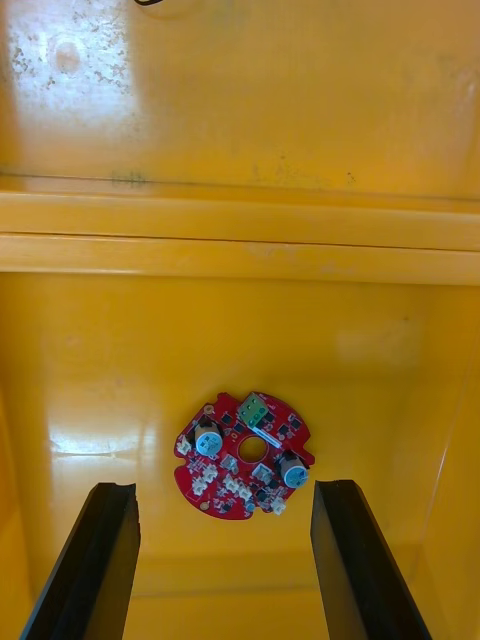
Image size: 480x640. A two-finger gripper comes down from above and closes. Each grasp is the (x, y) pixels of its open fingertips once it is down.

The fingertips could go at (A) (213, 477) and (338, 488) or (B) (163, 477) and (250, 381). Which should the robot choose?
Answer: B

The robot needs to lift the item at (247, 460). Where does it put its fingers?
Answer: [[165, 457], [261, 514]]

